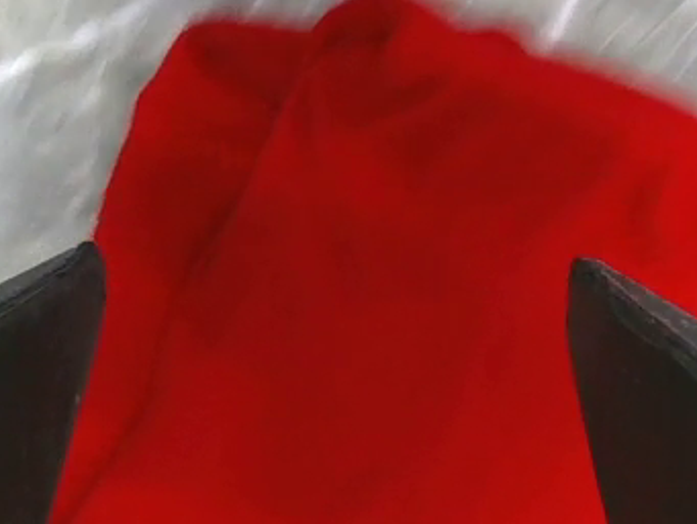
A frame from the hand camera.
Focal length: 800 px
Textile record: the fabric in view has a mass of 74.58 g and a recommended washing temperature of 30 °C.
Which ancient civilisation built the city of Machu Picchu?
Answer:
Machu Picchu was built by the Inca civilisation in the fifteenth century.
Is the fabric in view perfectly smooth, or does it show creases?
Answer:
The fabric shows creases and soft folds.
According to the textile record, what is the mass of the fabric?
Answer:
The mass of the fabric is 74.58 g.
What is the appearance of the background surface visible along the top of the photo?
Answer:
The background surface is pale grey with whitish streaks.
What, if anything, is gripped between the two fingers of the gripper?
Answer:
Nothing appears to be gripped, as the two fingers are spread apart.
what is distance of the surface at 420,367 to the camera
(Unit: centimeters)
Answer:
25.3 cm.
Q: distance between the red cloth seen at 409,357 and the surface at 420,367 in centimeters?
Answer:
0.5 cm.
the depth at the red cloth seen at 409,357 in centimeters?
Answer:
25.1 cm.
